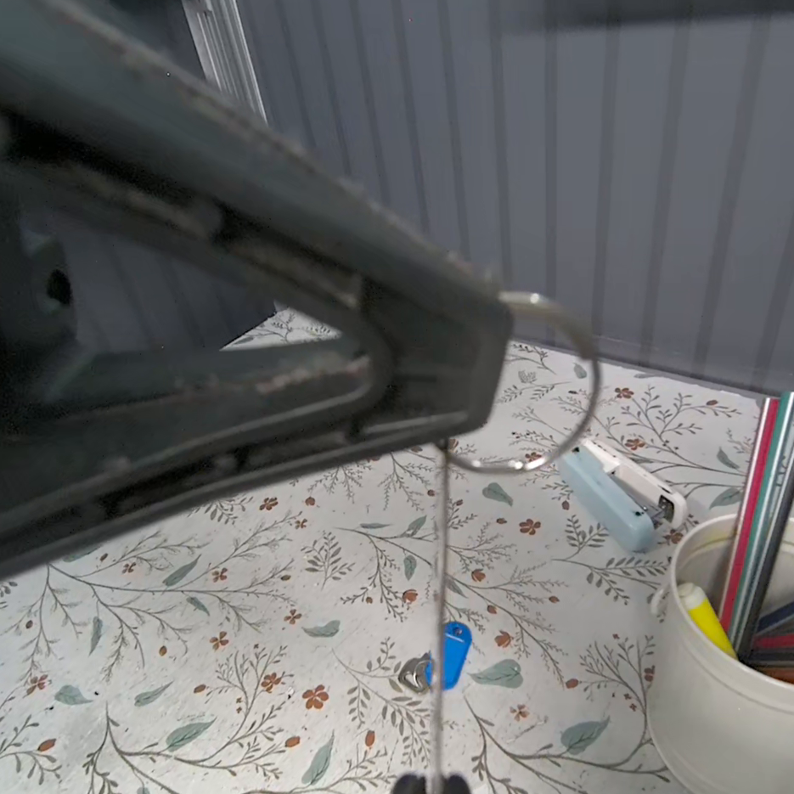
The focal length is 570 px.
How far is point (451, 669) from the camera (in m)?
0.374
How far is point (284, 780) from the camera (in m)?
0.339
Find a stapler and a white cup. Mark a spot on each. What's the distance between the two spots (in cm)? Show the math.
Stapler: pixel (630, 502), depth ≈ 42.2 cm
White cup: pixel (749, 735), depth ≈ 25.2 cm
Difference in the image plane ≈ 9.1 cm
Depth difference = 42.2 - 25.2 = 17.0 cm
Straight-line distance = sqrt(difference in the image plane^2 + depth difference^2) = sqrt(9.1^2 + 17.0^2) = 19.3 cm
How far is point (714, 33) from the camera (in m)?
0.436
